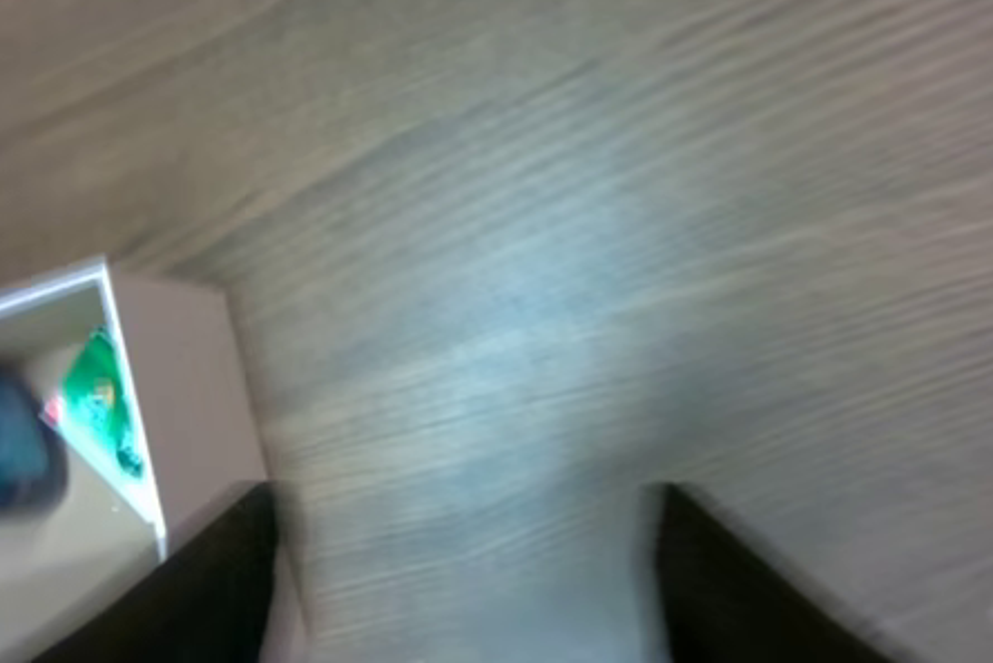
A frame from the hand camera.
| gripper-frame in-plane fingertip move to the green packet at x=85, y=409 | 0.19 metres left, then 0.15 metres down |
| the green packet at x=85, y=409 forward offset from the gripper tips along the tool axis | 0.23 metres |
